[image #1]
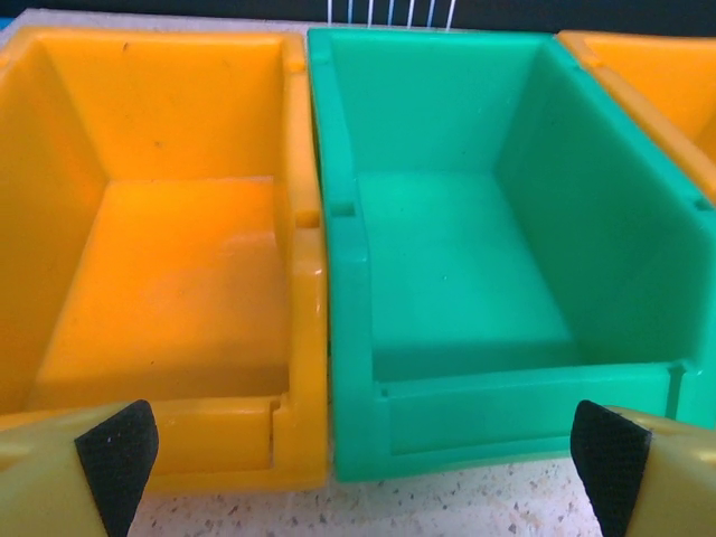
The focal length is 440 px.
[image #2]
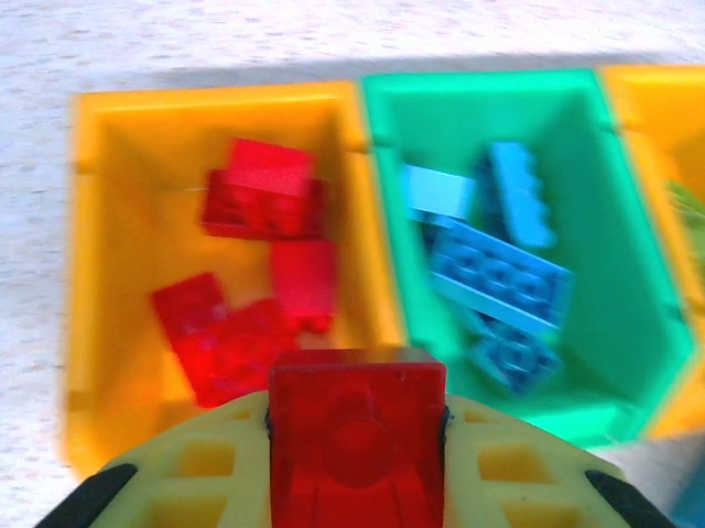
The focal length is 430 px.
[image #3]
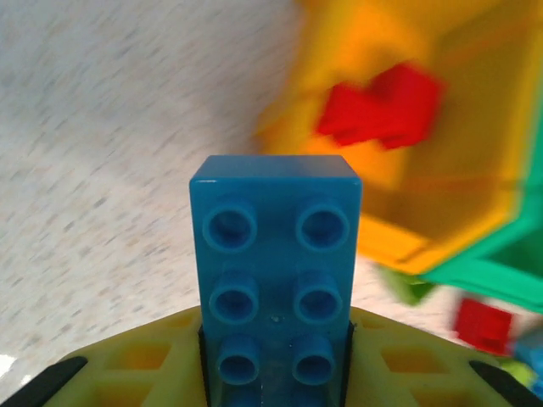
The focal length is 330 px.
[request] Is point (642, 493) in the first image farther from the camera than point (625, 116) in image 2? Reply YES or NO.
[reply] NO
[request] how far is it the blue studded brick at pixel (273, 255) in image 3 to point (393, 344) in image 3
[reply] 3.2 cm
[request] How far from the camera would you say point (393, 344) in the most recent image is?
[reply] 6.9 cm
